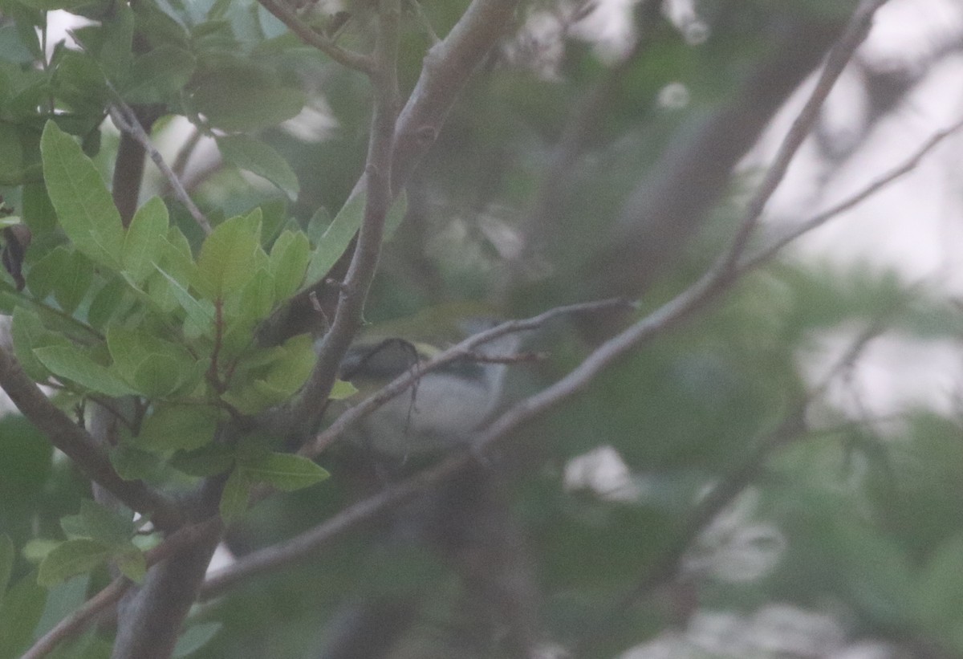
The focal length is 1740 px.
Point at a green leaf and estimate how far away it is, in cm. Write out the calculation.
Location: (81, 197)
Opposite edges: (46, 124), (115, 269)
Apparent span = sqrt((115 - 46)**2 + (269 - 124)**2) = 161 px
True span ~ 7.5 cm
Depth = focal length * true span / apparent span = 1740 * 7.5 / 161 = 81.1 cm
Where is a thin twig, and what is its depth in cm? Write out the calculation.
Location: (144, 140)
Opposite edges: (114, 99), (210, 231)
Apparent span = sqrt((210 - 114)**2 + (231 - 99)**2) = 163 px
True span ~ 8.5 cm
Depth = focal length * true span / apparent span = 1740 * 8.5 / 163 = 90.7 cm
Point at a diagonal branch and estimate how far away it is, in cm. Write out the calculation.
Location: (443, 360)
Opposite edges: (298, 452), (625, 302)
Apparent span = sqrt((625 - 298)**2 + (452 - 302)**2) = 360 px
True span ~ 18.4 cm
Depth = focal length * true span / apparent span = 1740 * 18.4 / 360 = 88.9 cm
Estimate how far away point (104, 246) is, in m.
0.818
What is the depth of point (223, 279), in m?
0.805
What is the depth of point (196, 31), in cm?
92.8
